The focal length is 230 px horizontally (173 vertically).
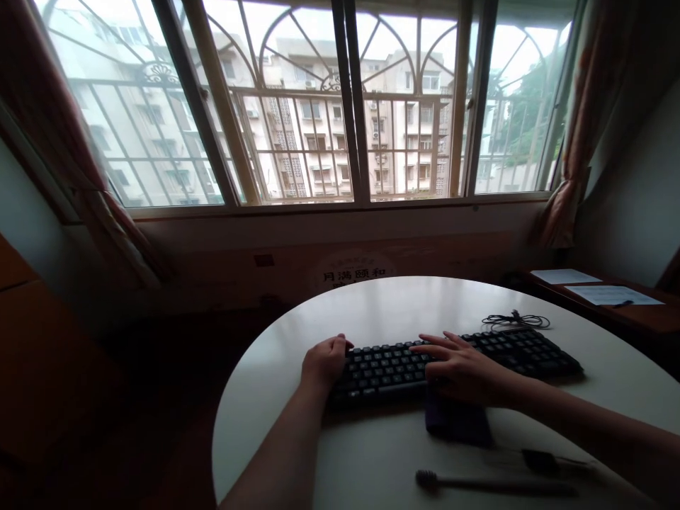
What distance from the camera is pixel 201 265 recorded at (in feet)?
4.782

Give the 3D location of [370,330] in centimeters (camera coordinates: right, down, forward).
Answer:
(25.8, 83.6, 187.5)

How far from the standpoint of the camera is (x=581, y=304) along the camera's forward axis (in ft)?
3.030

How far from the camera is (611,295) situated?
2.994ft

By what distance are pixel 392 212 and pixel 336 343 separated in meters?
1.221

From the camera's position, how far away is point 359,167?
1299mm

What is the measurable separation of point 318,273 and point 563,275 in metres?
1.546

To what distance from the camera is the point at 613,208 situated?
1.258m

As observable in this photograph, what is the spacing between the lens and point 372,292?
1.984m

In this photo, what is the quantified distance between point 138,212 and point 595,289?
247.7 cm

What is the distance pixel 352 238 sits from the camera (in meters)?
1.476

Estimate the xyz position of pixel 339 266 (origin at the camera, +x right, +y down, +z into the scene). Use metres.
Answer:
(0.002, 0.098, 1.533)

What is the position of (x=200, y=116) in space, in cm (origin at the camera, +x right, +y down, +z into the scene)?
(-63.5, -85.7, 118.7)

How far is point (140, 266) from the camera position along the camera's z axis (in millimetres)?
1370

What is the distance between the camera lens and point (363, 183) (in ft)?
4.405

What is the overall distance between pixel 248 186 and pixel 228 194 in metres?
0.123

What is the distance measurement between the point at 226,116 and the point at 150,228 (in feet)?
2.831
